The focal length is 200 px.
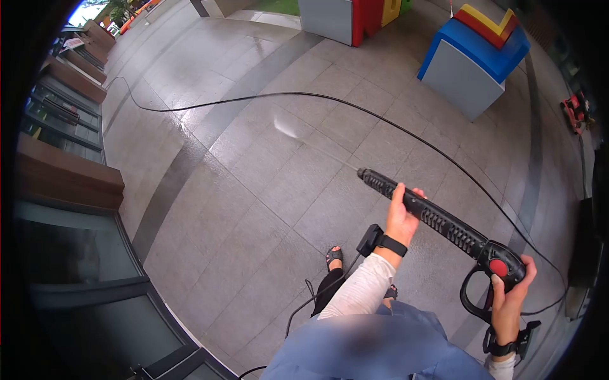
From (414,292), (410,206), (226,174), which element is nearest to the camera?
(410,206)

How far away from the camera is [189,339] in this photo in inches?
44.57

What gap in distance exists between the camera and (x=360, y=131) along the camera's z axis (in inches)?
48.81

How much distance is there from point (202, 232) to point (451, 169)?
6.225 ft

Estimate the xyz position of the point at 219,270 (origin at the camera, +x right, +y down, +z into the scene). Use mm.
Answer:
(-659, 550, 1216)

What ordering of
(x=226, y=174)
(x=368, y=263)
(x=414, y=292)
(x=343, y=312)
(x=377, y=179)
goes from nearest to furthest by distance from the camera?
(x=343, y=312), (x=368, y=263), (x=377, y=179), (x=414, y=292), (x=226, y=174)

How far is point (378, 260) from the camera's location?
0.324 m

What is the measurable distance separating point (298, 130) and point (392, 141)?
0.653m

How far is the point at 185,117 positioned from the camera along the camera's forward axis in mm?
1523

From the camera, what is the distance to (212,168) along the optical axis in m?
1.333

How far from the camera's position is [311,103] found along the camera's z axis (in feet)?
4.374

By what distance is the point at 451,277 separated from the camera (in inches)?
39.99

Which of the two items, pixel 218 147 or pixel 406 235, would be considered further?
pixel 218 147

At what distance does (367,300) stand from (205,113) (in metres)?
1.837

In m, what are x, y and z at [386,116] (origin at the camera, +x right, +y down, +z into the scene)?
(0.537, -0.555, 1.246)

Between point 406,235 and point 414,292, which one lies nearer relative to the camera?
point 406,235

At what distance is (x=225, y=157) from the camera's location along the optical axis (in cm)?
134.7

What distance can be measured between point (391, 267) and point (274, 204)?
3.262ft

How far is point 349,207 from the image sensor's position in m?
1.173

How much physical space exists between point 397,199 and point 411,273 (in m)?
0.966

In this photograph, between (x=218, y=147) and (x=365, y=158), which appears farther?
(x=218, y=147)

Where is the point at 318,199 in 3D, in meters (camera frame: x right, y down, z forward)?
(0.043, 0.034, 1.207)

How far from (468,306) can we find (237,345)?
1.520 metres
